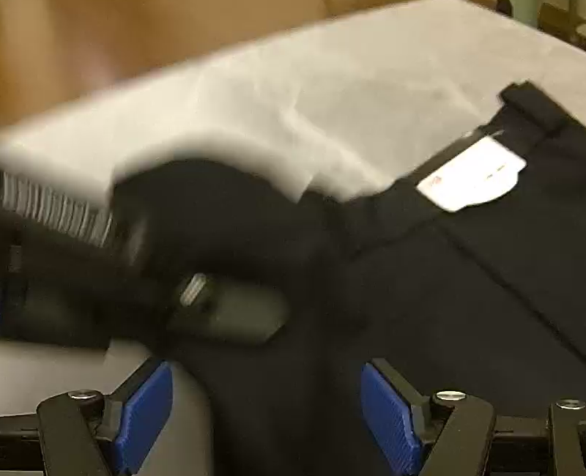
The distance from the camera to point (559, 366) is 9.8 in.
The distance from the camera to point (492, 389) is 9.6 in.
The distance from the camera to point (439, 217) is 12.9 in.
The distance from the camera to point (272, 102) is 17.3 in.
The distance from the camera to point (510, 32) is 21.6 in.
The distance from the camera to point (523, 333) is 10.4 in.
